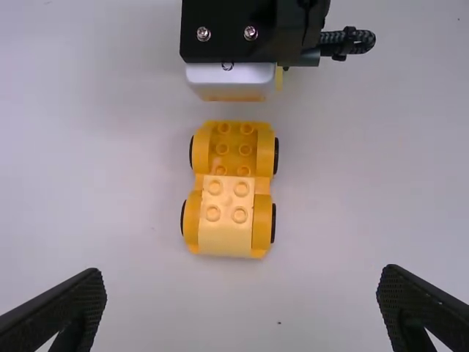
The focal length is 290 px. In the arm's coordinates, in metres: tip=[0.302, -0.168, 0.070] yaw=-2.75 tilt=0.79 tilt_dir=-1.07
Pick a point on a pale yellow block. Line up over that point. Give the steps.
Pale yellow block: at (227, 207)
Spot straight below the gripper: (259, 279)
Gap right in the image ≈ -0.016 m
Gap up in the image ≈ 0.041 m
Image right, in the arm's axes = (cos(yaw), sin(yaw)) = (cos(-2.75), sin(-2.75)) = (-0.924, -0.382)
Image up, in the arm's axes = (-sin(yaw), cos(yaw)) = (0.382, -0.924)
Move = gap right × image right + gap up × image up = -0.016 × (-0.924, -0.382) + 0.041 × (0.382, -0.924) = (0.030, -0.032) m
New position = tip + move = (0.302, -0.168) + (0.030, -0.032) = (0.332, -0.200) m
Distance to move = √(0.030² + (-0.032)²) = 0.044 m
Lined up before moving (within 0.02 m)? 0.044 ≥ 0.02, so no
